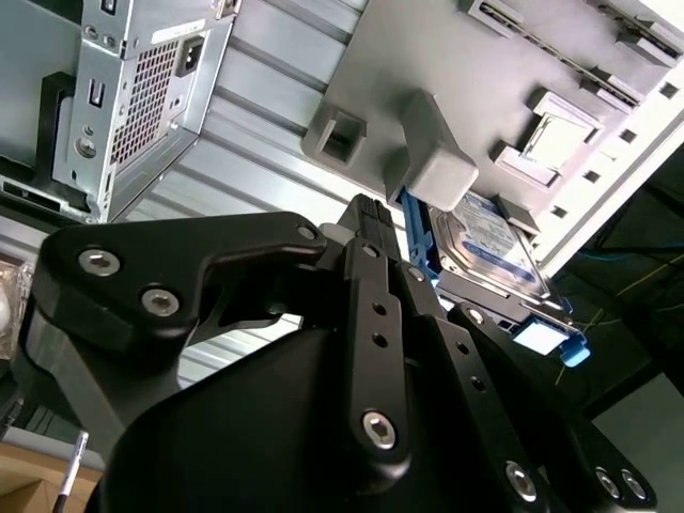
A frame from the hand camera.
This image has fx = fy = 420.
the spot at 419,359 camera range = 10.0 cm
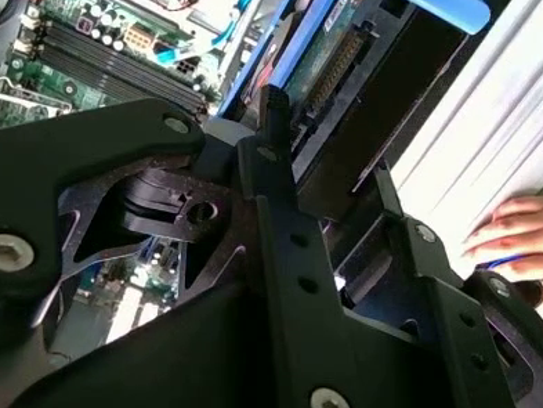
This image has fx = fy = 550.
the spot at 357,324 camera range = 9.0 cm
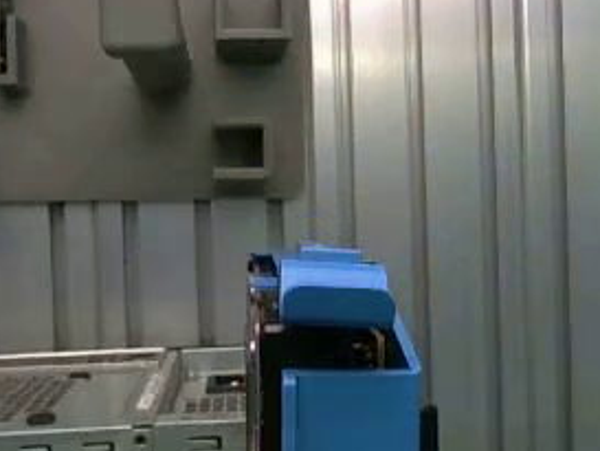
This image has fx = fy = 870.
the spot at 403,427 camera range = 12.5 cm
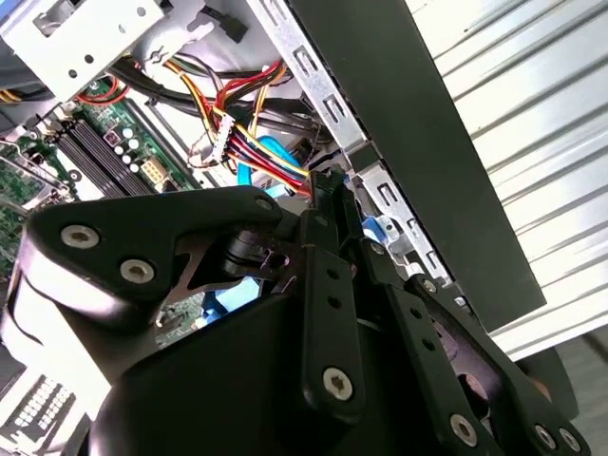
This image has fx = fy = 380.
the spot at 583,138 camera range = 34.1 cm
